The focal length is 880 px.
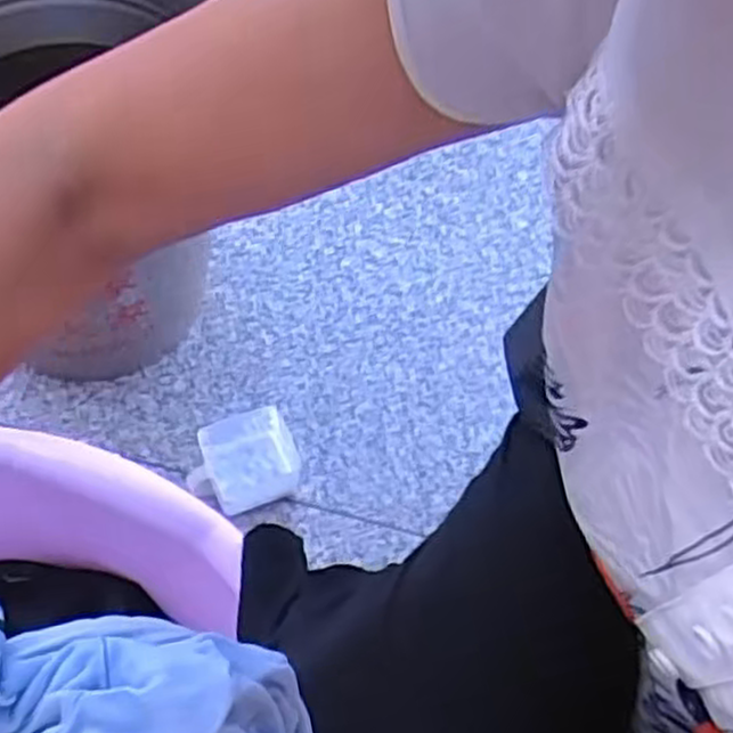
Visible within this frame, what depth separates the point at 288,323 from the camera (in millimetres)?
892

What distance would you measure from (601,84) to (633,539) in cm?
15.9

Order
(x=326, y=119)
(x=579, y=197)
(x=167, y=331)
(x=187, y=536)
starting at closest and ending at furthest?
1. (x=579, y=197)
2. (x=326, y=119)
3. (x=187, y=536)
4. (x=167, y=331)

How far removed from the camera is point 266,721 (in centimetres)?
25.4

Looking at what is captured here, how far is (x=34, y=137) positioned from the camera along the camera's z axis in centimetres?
30.1

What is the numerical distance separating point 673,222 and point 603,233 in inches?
0.70

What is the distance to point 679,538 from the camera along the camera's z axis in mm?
298

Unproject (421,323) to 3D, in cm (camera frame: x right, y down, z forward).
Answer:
(5.1, -4.1, 90.3)

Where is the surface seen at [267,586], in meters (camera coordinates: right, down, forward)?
(-0.062, 0.138, 0.536)

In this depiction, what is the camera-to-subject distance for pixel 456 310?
2.993 ft

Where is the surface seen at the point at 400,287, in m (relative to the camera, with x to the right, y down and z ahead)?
(0.031, -0.077, 0.918)

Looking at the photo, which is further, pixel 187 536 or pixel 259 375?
pixel 259 375

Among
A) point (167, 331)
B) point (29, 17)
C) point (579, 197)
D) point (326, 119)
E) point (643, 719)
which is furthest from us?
point (167, 331)

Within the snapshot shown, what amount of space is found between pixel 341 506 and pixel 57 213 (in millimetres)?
544

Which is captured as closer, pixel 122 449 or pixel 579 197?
pixel 579 197

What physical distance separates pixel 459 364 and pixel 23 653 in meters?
0.669

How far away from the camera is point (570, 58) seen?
248 mm

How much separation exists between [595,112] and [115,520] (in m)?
0.463

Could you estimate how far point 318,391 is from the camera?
2.819 ft

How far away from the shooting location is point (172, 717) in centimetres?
22.9

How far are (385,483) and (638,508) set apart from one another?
520 millimetres

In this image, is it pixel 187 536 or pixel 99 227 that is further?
pixel 187 536

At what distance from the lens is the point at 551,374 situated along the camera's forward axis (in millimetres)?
307
